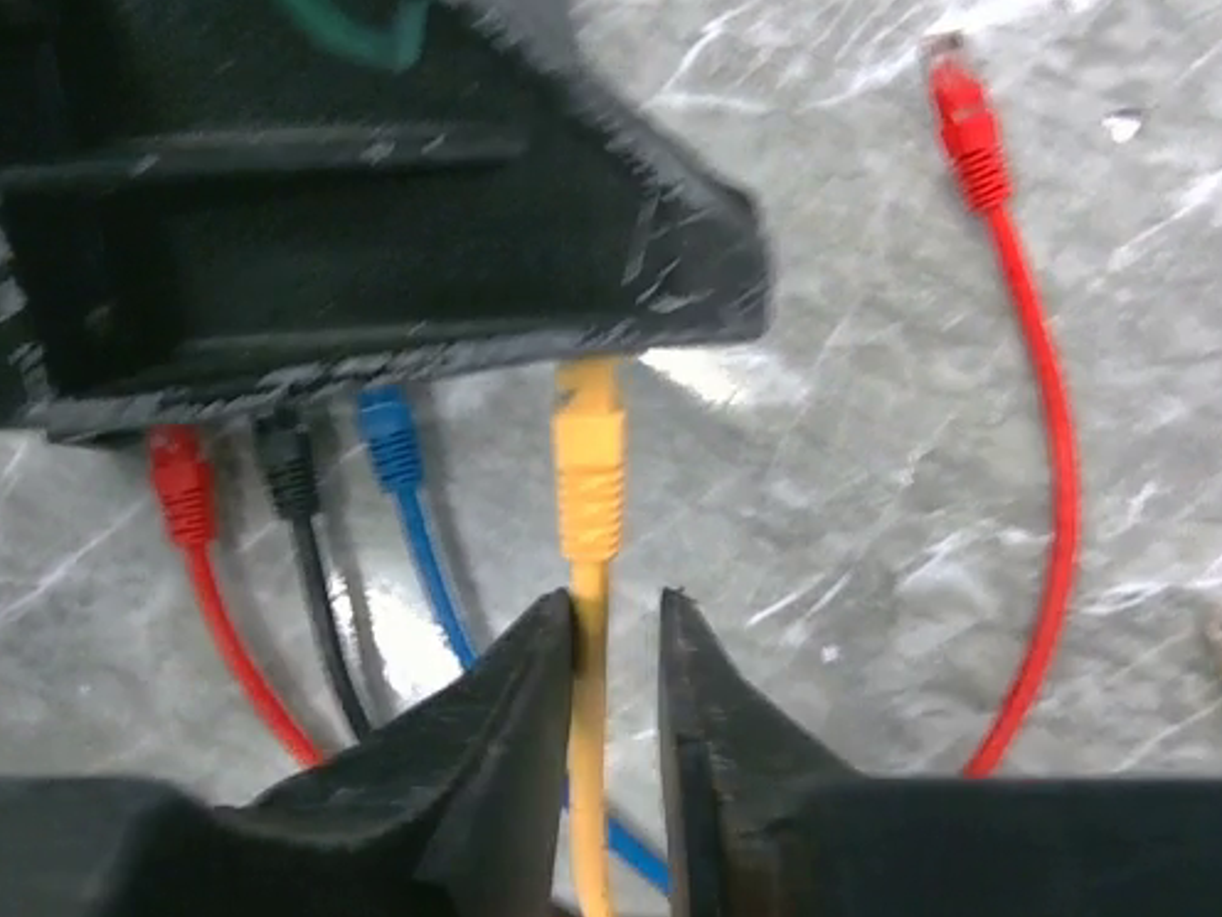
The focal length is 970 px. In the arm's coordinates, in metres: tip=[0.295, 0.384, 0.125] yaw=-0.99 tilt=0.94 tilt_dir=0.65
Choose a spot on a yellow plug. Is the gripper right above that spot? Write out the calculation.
Yellow plug: at (585, 467)
Where the gripper would land: (672, 592)
Gap right in the image ≈ -0.002 m
Gap up in the image ≈ 0.021 m
Image right, in the arm's axes = (cos(yaw), sin(yaw)) = (cos(-0.99), sin(-0.99)) = (0.549, -0.836)
Image up, in the arm's axes = (-sin(yaw), cos(yaw)) = (0.836, 0.549)
Move = gap right · image right + gap up · image up = -0.002 · (0.549, -0.836) + 0.021 · (0.836, 0.549) = (0.016, 0.013) m
New position = tip + move = (0.295, 0.384) + (0.016, 0.013) = (0.311, 0.397) m
Length of the move = √(0.016² + 0.013²) = 0.021 m
Lined up (within 0.02 m)? 0.021 ≥ 0.02, so no
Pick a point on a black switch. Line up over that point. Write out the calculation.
Black switch: at (336, 158)
Where the gripper would land: (672, 592)
Gap right in the image ≈ -0.020 m
Gap up in the image ≈ 0.049 m
Image right, in the arm's axes = (cos(yaw), sin(yaw)) = (cos(-0.99), sin(-0.99)) = (0.549, -0.836)
Image up, in the arm's axes = (-sin(yaw), cos(yaw)) = (0.836, 0.549)
Move = gap right · image right + gap up · image up = -0.020 · (0.549, -0.836) + 0.049 · (0.836, 0.549) = (0.030, 0.044) m
New position = tip + move = (0.295, 0.384) + (0.030, 0.044) = (0.325, 0.428) m
Length of the move = √(0.030² + 0.044²) = 0.053 m
Already lined up (within 0.02 m)? 0.053 ≥ 0.02, so no
